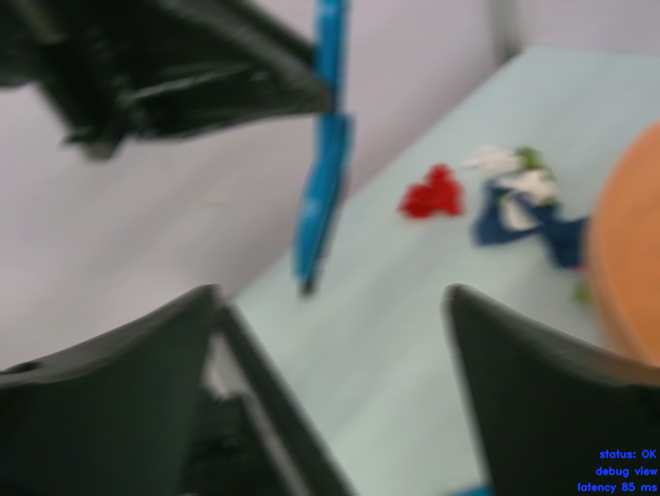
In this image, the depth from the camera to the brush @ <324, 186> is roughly 200 mm.
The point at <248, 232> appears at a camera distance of 657 mm.
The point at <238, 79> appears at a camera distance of 168 mm.
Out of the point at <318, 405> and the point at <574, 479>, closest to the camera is the point at <574, 479>.
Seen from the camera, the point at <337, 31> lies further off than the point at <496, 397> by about 55 mm.
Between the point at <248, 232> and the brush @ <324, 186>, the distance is 476 mm.
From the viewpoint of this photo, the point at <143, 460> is 88 mm away.
